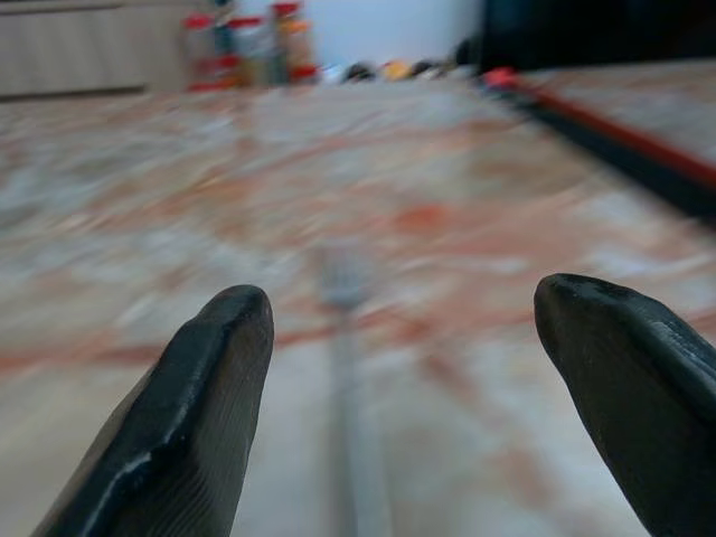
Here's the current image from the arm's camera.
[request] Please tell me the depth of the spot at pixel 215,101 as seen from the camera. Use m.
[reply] The depth is 0.756 m.
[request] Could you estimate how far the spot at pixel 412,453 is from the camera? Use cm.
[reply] Roughly 16.1 cm from the viewpoint.
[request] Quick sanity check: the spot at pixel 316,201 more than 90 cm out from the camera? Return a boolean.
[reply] False
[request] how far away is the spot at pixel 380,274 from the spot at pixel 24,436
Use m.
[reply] Around 0.178 m, point to point.
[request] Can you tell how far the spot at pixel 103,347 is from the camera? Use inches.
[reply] Approximately 8.7 in.
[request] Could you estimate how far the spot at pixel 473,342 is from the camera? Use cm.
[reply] 21.0 cm from the camera.
